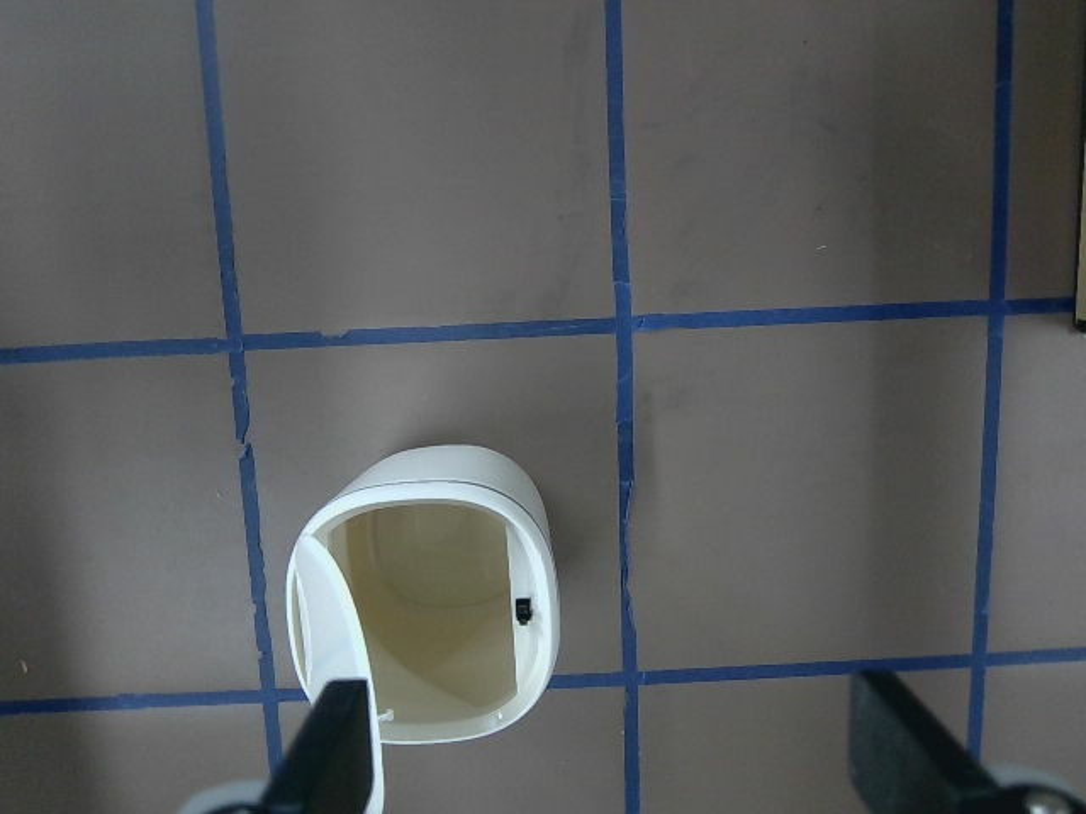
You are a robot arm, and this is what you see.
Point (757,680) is 0.000 metres above the table.
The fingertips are 0.344 metres off the table.
